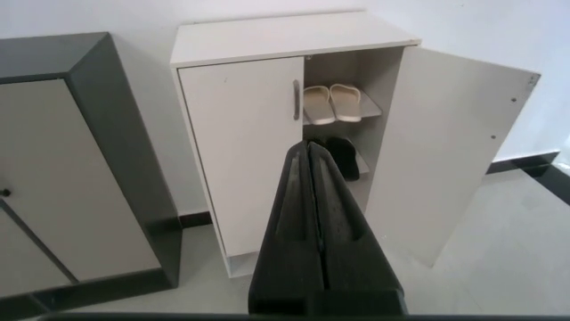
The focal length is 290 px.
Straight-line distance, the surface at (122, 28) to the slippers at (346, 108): 65.3 cm.
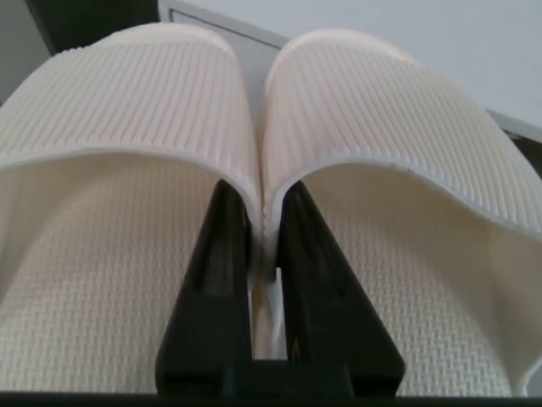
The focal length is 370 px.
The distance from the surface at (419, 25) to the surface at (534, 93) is 11.6 cm.
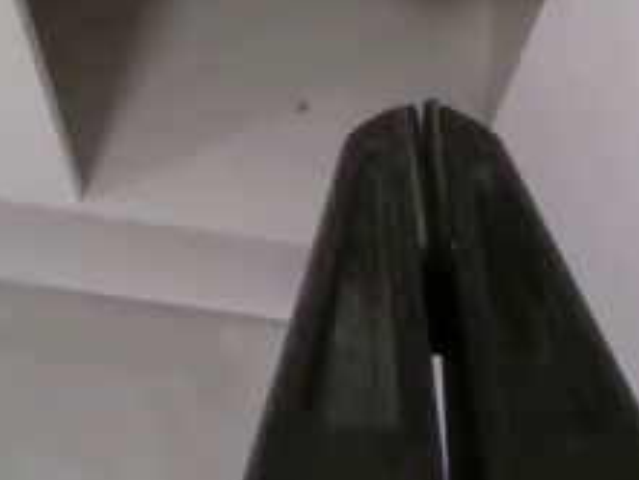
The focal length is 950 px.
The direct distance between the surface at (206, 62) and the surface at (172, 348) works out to 24.4 cm.
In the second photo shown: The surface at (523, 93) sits 31.9 cm from the camera.
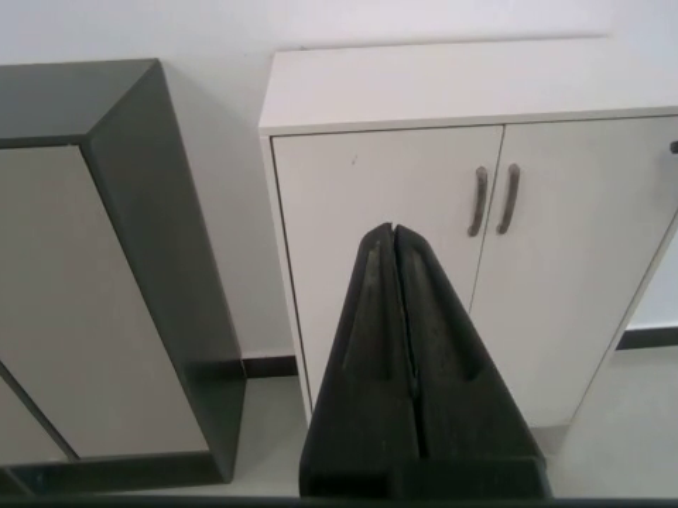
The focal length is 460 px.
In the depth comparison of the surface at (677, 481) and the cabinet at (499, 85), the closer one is the cabinet at (499, 85).
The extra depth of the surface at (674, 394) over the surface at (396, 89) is 58.5 cm.
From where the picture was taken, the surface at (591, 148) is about 56.5 cm away.
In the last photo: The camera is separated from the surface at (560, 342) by 79.5 cm.
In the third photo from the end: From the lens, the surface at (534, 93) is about 32.1 cm away.
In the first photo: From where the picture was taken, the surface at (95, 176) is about 73.2 cm away.
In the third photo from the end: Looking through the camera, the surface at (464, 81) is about 32.1 cm away.
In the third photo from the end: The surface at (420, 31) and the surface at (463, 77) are 6.8 cm apart.
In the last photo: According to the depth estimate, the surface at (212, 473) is 103.0 cm from the camera.
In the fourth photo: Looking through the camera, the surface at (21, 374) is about 78.5 cm away.
